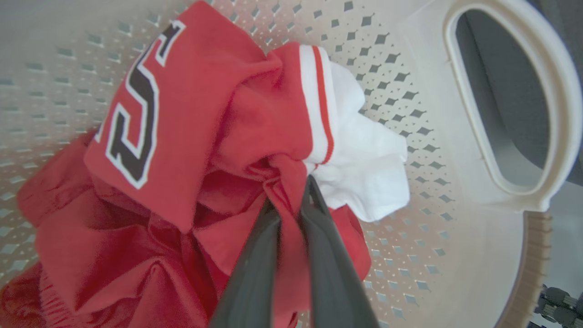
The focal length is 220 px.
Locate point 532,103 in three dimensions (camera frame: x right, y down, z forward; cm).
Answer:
(23.6, -7.0, 20.3)

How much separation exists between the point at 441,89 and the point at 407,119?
1.04 inches

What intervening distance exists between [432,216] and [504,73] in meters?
0.191

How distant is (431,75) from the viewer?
0.394ft

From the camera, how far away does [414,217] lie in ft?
0.520

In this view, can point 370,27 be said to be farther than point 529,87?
No

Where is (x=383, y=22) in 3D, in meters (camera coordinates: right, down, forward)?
(0.050, -0.084, 0.119)

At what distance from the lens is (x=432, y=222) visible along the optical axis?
0.148 metres

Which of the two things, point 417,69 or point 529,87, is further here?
point 529,87

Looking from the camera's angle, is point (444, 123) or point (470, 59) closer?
point (444, 123)

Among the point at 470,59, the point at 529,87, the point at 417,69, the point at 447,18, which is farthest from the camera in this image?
the point at 470,59

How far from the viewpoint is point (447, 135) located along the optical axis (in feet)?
0.426

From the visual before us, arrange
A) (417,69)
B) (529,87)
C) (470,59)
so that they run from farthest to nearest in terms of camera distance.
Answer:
(470,59) > (529,87) > (417,69)

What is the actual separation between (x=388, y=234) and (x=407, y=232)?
0.015m

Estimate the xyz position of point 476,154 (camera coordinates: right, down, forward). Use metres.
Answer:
(0.106, -0.011, 0.123)

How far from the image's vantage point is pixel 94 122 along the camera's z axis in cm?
14.9

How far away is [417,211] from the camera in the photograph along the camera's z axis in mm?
157

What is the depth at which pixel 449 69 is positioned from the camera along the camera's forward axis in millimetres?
113

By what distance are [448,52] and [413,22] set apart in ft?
0.078

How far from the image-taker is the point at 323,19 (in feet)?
0.447

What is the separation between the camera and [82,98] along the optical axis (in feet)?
0.418

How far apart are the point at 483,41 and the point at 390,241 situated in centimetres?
23.1

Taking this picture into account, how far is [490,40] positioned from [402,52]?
0.173m
